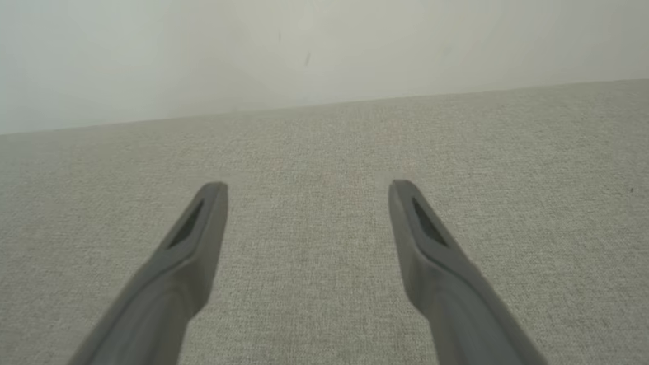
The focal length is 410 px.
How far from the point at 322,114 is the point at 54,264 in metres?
0.23

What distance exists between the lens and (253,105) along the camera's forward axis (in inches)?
22.22

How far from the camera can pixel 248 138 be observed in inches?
13.17

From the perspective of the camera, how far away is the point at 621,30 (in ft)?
1.52

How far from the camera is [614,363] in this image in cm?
15.5

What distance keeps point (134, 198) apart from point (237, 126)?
0.12 meters

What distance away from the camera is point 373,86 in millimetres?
533

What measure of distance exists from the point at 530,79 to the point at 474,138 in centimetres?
28.7

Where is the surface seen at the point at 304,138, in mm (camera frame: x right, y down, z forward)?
(-16, -36, 324)

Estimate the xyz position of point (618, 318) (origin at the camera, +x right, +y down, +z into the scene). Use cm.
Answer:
(12.1, 5.6, 16.8)

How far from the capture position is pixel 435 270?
8.2 centimetres

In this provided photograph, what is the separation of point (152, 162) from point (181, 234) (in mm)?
250

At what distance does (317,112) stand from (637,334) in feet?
0.91

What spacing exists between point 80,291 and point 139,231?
0.04 m

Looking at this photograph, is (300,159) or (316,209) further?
(300,159)

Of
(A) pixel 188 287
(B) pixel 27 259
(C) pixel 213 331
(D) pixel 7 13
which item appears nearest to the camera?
(A) pixel 188 287

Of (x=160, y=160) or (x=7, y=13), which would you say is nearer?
(x=160, y=160)

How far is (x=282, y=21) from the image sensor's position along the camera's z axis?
49.2cm

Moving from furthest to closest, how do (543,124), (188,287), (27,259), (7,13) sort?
1. (7,13)
2. (543,124)
3. (27,259)
4. (188,287)

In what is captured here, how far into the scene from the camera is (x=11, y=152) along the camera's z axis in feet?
1.24

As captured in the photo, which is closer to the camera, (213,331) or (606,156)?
(213,331)

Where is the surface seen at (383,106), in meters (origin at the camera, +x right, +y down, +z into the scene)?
(0.054, -0.069, 0.367)

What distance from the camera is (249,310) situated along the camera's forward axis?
0.634 feet
